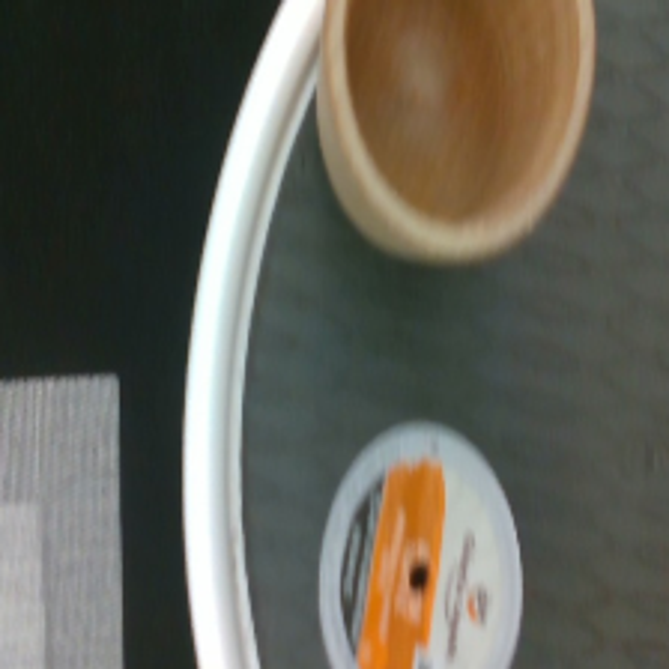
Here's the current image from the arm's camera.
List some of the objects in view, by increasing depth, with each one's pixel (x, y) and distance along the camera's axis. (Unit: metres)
- round plastic container: [419, 562], 0.189 m
- wooden cup: [449, 129], 0.210 m
- gray cloth: [551, 356], 0.232 m
- gray cloth: [61, 533], 0.398 m

